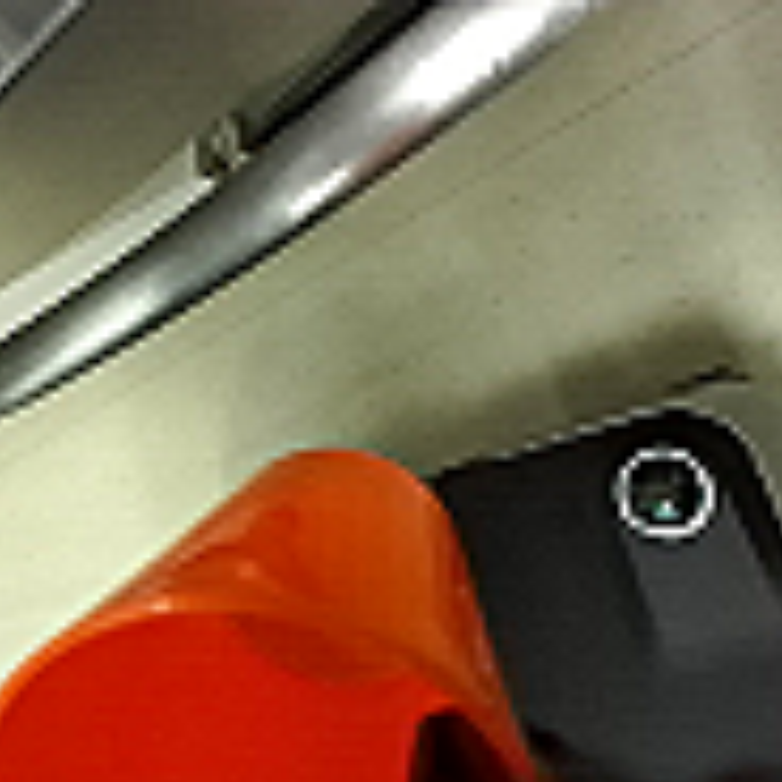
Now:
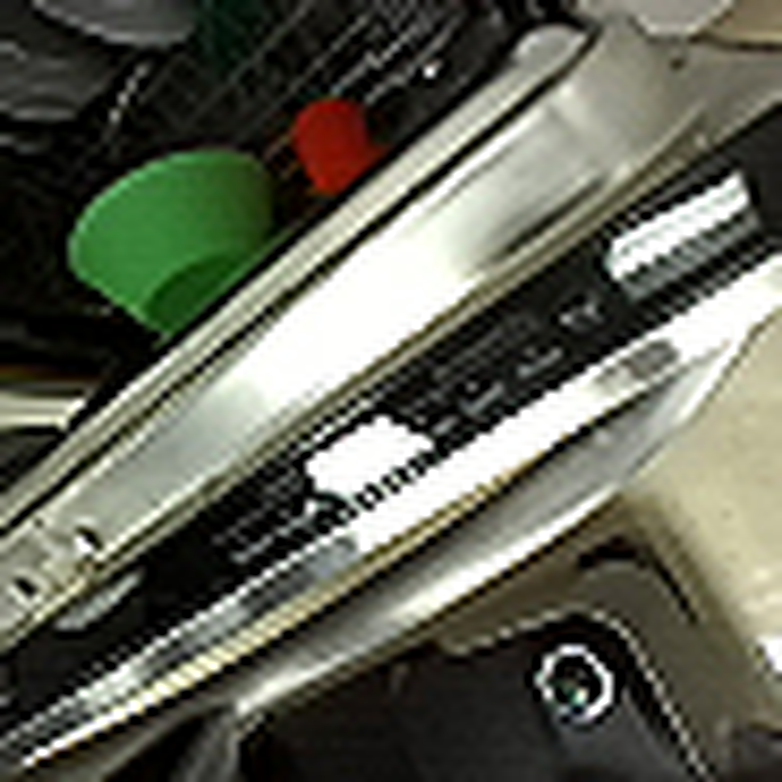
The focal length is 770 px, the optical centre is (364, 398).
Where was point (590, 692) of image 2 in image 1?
[685, 503]
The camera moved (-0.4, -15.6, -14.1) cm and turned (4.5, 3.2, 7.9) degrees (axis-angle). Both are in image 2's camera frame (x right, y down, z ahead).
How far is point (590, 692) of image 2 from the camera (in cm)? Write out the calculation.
Same point in image 1: (685, 503)
Lens distortion: small
Without the rotation = (685, 503) rotated by (-4.5, -3.2, -7.9) degrees = (654, 520)
Parallax in y = 520 - 692 = -172 px
Pixels from centre = 520 - 398 = 122 px
Depth = (focal length · move down - pixels from centre · move ahead) / parallax = (770 · (-15.6) - 122 · (-14.1)) / (-172) = (-12012 - (-1720.2)) / (-172) = -10291.8 / (-172) = 59.8 cm
